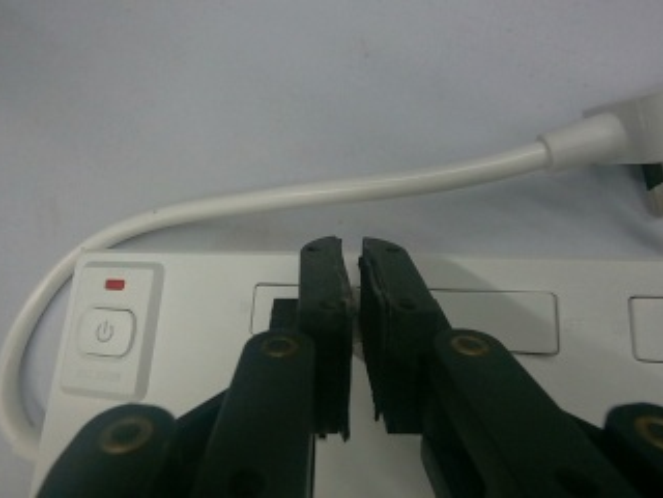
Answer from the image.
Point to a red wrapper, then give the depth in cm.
This photo doesn't show any red wrapper.

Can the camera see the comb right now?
No.

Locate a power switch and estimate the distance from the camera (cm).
(x=106, y=335), 12.7 cm

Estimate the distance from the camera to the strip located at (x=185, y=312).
12.5 cm.

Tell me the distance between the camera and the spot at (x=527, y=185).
13.6 cm.

